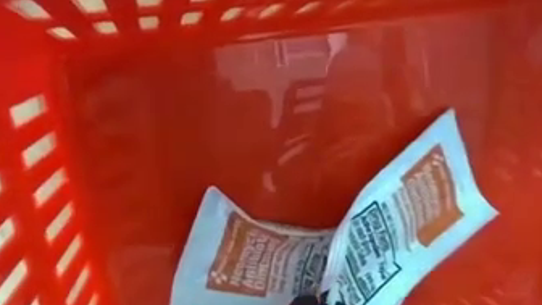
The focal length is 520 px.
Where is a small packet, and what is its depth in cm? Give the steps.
Position in the image: (255, 263)
Edges: (172, 299), (484, 200)
Size in the image = √((484 - 172)² + (299 - 200)²) = 327 px
True size ≈ 8.3 cm
Distance = focal length × true size / size in the image = 520 × 8.3 / 327 = 13.2 cm
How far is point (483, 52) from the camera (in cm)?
12.1
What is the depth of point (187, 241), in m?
0.120
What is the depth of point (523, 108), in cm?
13.0
